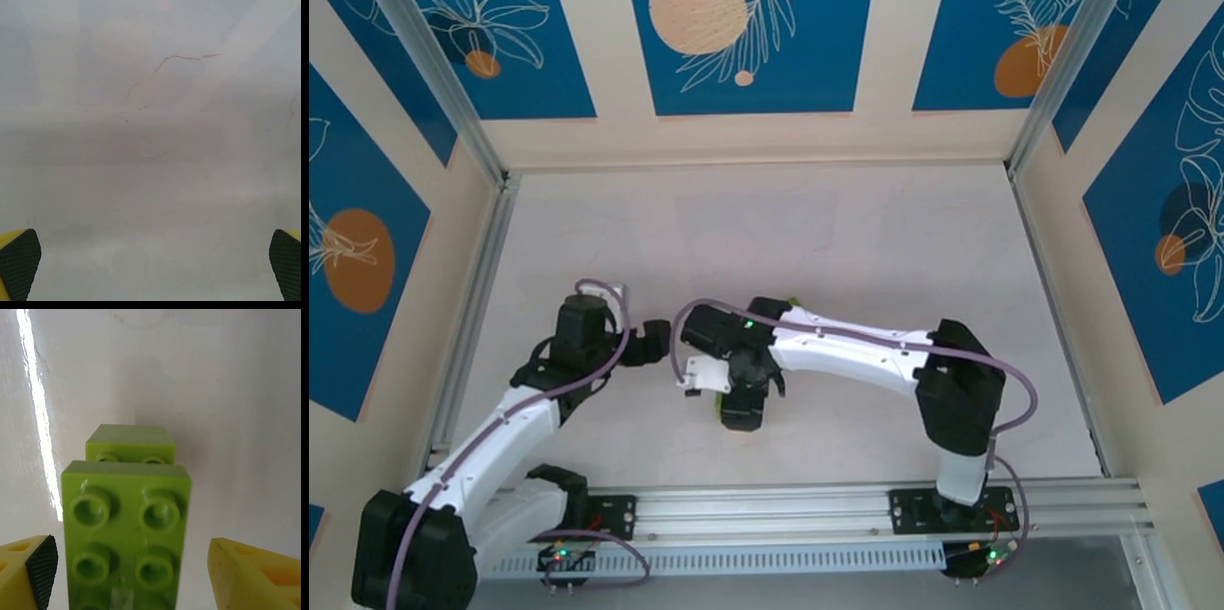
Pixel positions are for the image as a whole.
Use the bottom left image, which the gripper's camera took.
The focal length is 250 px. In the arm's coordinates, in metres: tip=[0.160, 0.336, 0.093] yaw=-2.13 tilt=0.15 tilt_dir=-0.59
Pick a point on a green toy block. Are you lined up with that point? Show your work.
Green toy block: pixel (126, 523)
Spot straight below the gripper: (132, 547)
Offset right in the image: about -0.002 m
Offset up in the image: about 0.027 m
Image right, in the arm's axes = (cos(yaw), sin(yaw)) = (cos(-2.13), sin(-2.13)) = (-0.531, -0.848)
Image up, in the arm's axes = (-sin(yaw), cos(yaw)) = (0.848, -0.531)
Move = offset right * image right + offset up * image up = -0.002 * (-0.531, -0.848) + 0.027 * (0.848, -0.531) = (0.024, -0.013) m
New position = tip + move = (0.160, 0.336) + (0.024, -0.013) = (0.184, 0.323) m
Length of the move = sqrt(0.024^2 + (-0.013)^2) = 0.027 m
Lined up (within 0.02 m)? 0.027 >= 0.02, so no
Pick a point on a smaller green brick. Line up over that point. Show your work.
Smaller green brick: pixel (130, 442)
Spot straight below the gripper: (132, 547)
Offset right in the image: about -0.001 m
Offset up in the image: about 0.041 m
Image right, in the arm's axes = (cos(yaw), sin(yaw)) = (cos(-2.13), sin(-2.13)) = (-0.531, -0.848)
Image up, in the arm's axes = (-sin(yaw), cos(yaw)) = (0.848, -0.531)
Move = offset right * image right + offset up * image up = -0.001 * (-0.531, -0.848) + 0.041 * (0.848, -0.531) = (0.035, -0.021) m
New position = tip + move = (0.160, 0.336) + (0.035, -0.021) = (0.195, 0.315) m
Length of the move = sqrt(0.035^2 + (-0.021)^2) = 0.041 m
Lined up already (within 0.02 m)? 0.041 >= 0.02, so no
